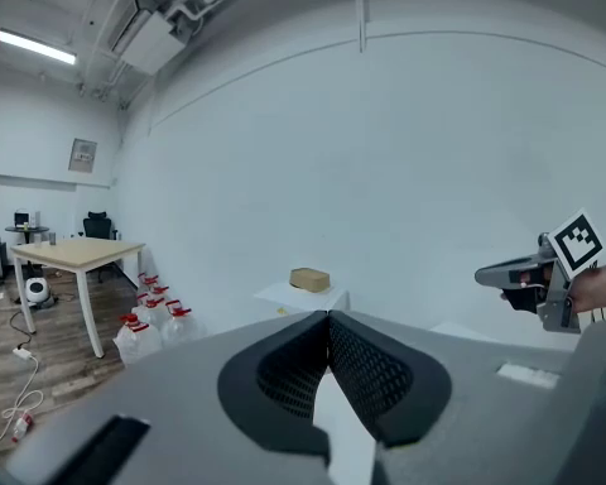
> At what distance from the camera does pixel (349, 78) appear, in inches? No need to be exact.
Maybe 29 inches.
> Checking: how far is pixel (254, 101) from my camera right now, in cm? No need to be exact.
The depth is 104 centimetres.
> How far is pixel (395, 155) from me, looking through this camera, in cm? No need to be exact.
I'd estimate 70 centimetres.
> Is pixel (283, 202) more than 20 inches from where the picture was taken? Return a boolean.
true
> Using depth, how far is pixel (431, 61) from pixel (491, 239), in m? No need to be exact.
approx 0.88 metres
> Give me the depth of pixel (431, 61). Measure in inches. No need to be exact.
Maybe 21 inches.
